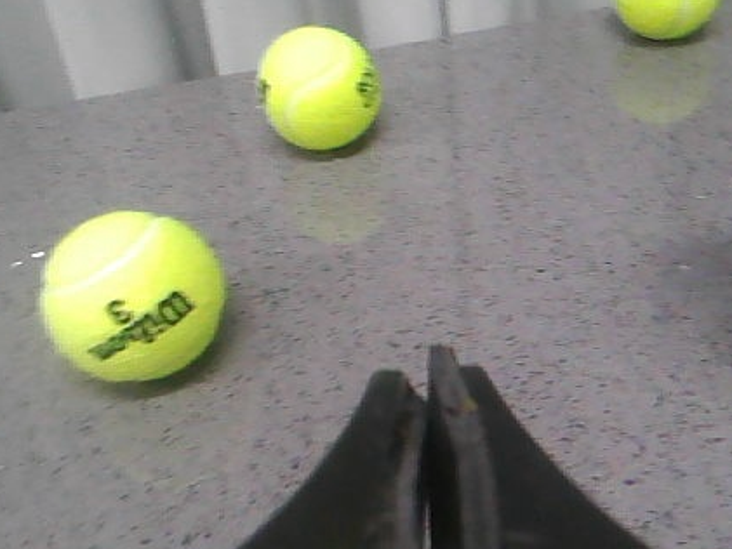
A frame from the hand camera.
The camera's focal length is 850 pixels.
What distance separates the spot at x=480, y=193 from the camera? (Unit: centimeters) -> 44.6
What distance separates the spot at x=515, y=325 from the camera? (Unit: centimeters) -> 36.2
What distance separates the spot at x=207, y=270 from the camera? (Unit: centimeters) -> 34.7
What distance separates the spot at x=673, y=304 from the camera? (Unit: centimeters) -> 35.9
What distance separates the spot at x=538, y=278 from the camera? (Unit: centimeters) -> 38.5
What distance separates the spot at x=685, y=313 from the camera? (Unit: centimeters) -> 35.3
